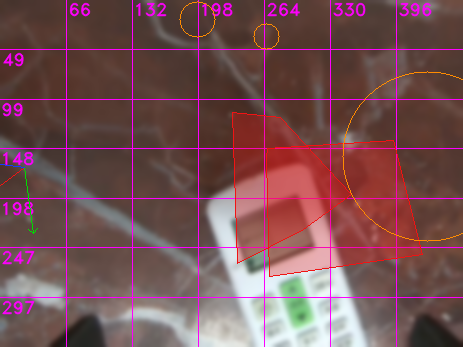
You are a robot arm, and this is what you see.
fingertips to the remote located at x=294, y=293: 6.7 cm.
